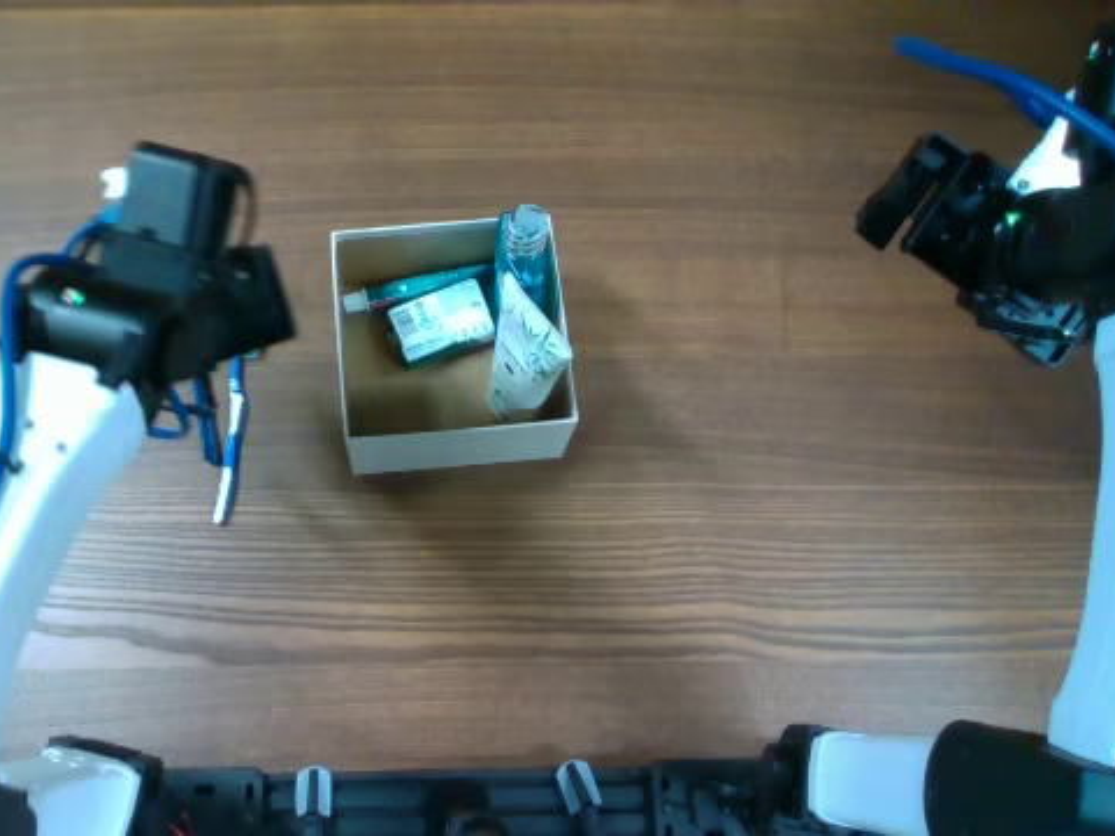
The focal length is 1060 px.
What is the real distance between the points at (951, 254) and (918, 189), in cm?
4.3
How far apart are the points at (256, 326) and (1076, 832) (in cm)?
50.3
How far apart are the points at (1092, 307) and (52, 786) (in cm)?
54.8
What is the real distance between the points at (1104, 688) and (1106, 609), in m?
0.03
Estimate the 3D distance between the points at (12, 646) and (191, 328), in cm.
17.9
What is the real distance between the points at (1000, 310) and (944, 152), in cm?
9.3
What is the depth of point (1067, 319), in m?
0.59
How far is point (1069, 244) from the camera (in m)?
0.45
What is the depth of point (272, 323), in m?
0.69
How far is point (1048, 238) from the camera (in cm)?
50.2
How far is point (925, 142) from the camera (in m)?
0.59
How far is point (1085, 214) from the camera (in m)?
0.44
